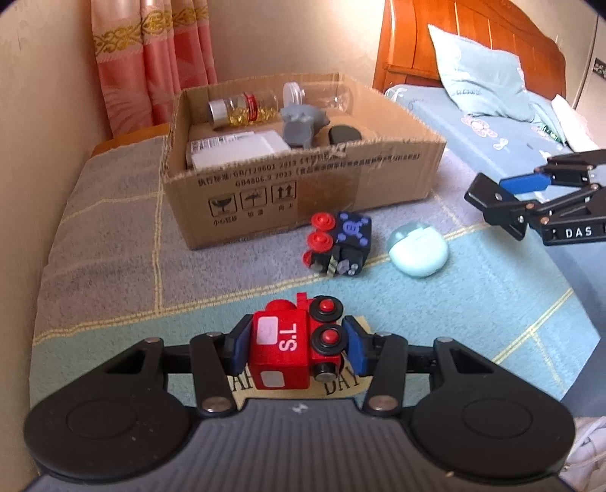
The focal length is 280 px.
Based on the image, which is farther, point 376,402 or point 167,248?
point 167,248

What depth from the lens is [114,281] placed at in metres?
0.204

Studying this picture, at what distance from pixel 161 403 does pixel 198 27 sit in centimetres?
80.7

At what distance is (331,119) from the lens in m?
0.375

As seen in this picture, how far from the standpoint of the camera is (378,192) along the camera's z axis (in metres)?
0.249

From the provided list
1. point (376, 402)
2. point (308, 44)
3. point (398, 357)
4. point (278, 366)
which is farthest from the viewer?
point (308, 44)

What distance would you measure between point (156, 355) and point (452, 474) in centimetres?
8.9

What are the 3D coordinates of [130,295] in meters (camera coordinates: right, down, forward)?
(-0.138, 0.034, 0.199)

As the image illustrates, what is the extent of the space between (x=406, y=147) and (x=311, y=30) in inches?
39.90

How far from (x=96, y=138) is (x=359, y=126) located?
0.458 metres

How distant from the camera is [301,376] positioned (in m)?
0.120

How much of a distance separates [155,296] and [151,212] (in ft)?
0.331

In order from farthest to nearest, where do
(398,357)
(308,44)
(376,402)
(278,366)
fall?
(308,44), (278,366), (398,357), (376,402)

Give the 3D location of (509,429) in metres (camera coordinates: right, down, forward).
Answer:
(0.048, 0.040, 0.041)

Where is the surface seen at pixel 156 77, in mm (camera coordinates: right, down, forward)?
(-269, -330, 402)

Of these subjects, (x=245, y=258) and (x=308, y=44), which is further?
(x=308, y=44)

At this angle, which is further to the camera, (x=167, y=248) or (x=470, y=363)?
(x=167, y=248)

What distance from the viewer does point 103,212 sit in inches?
9.91

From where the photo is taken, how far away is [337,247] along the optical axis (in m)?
0.211

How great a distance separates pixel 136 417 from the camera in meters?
0.049

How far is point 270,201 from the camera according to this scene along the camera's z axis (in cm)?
21.7

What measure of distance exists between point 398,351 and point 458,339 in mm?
141

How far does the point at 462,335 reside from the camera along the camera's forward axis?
19.0 centimetres
